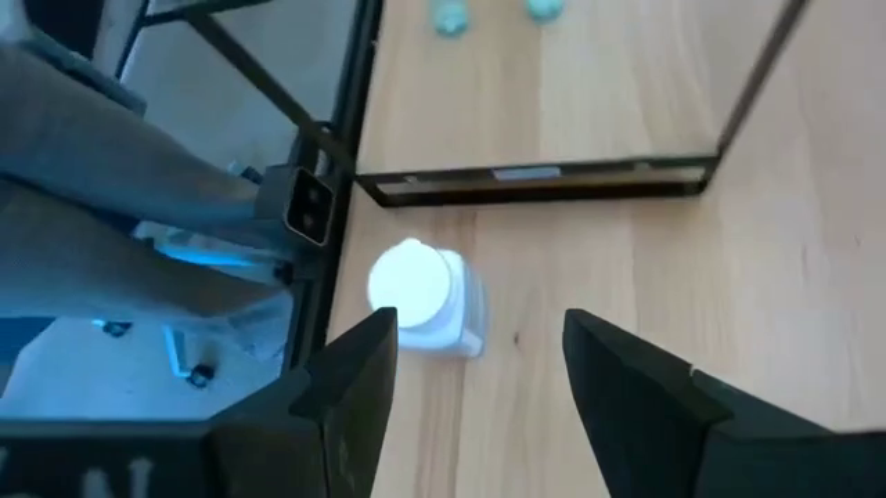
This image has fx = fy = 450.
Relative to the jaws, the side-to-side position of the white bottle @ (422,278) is 0.8 inches to the left.
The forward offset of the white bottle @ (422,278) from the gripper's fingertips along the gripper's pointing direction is 3.3 inches.
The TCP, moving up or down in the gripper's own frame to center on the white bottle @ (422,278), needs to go 1.1 inches down.
